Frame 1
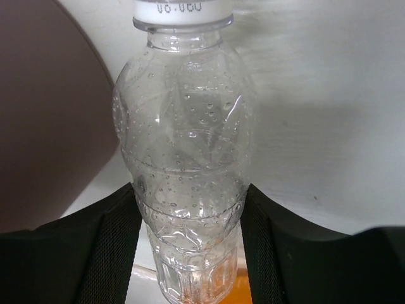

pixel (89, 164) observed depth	15.9 cm
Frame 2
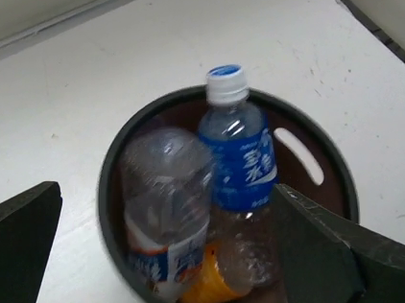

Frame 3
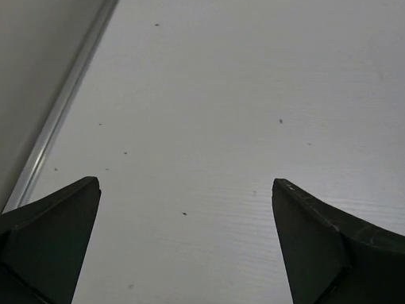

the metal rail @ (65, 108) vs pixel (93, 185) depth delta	27.6 cm
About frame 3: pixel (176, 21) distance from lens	45.1 cm
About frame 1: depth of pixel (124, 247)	10.9 cm
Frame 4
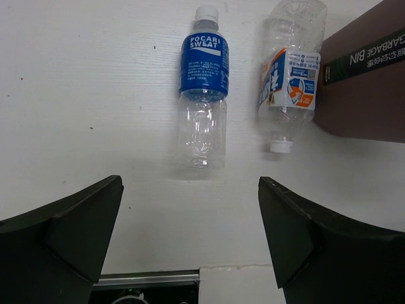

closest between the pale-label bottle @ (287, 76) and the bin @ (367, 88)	The bin
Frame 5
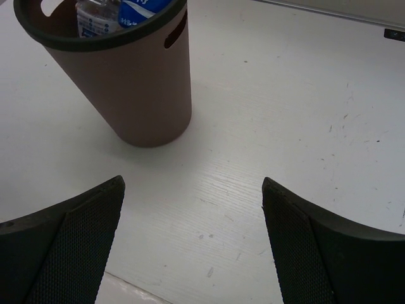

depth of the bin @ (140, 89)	30.5 cm
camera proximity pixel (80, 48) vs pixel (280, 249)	Pixel (280, 249)
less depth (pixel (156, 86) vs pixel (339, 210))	Pixel (156, 86)
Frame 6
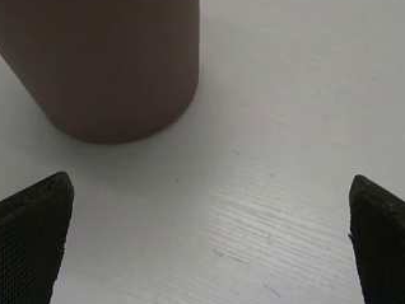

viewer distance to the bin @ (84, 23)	30.0 cm
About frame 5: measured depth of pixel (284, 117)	47.6 cm
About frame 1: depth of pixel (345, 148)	12.5 cm
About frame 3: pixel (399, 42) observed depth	34.7 cm
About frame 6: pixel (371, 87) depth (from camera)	47.7 cm
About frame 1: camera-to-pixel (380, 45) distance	9.4 cm
